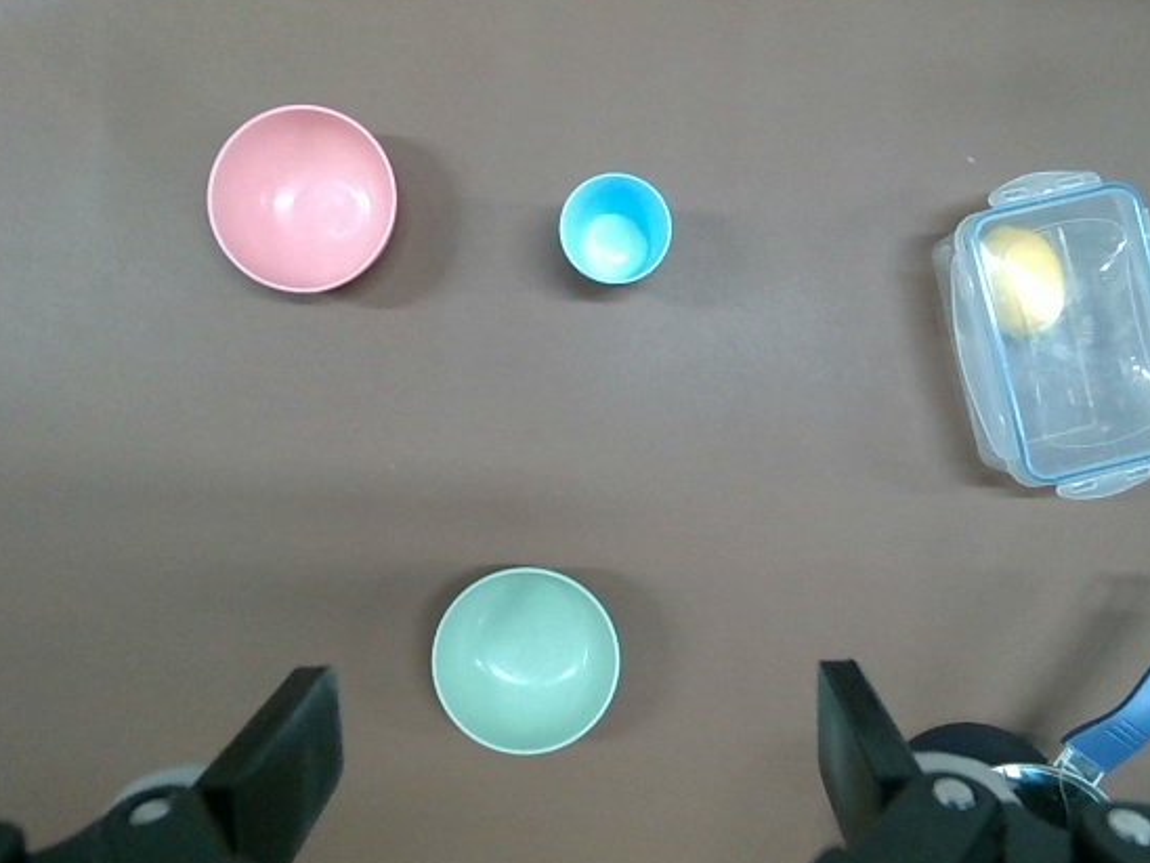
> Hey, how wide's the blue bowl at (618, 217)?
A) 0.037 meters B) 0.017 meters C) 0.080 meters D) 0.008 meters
C)
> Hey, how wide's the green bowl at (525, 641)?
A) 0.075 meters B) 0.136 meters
B)
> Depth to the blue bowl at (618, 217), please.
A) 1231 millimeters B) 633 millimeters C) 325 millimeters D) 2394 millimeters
B)
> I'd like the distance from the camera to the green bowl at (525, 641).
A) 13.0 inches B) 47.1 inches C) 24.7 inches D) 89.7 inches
C)
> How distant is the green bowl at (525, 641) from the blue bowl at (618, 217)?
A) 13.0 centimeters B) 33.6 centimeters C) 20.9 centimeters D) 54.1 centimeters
B)
